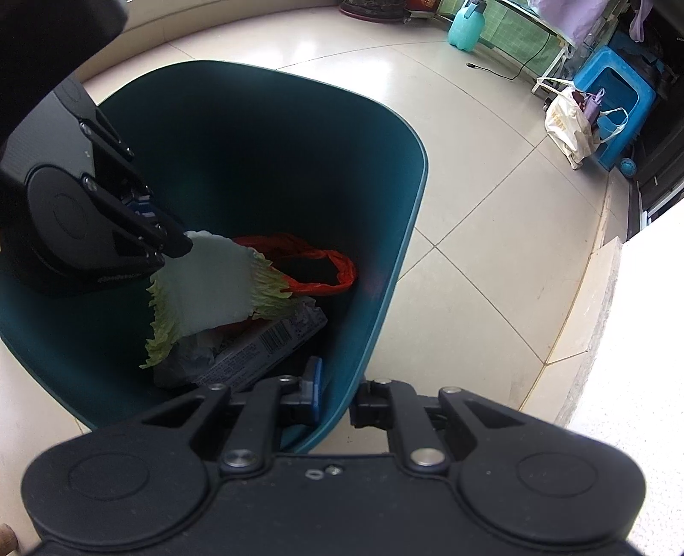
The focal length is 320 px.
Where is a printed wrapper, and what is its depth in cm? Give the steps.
Location: (265, 347)
Edges: (246, 332), (274, 367)
Size in the image = sqrt((274 - 246)**2 + (367 - 332)**2) = 45 px
Actual size ~ 5.0 cm
Distance from the camera = focal length * actual size / size in the image = 320 * 5.0 / 45 = 35.6 cm
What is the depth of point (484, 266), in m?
0.50
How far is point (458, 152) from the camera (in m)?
0.62
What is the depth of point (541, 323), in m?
0.48
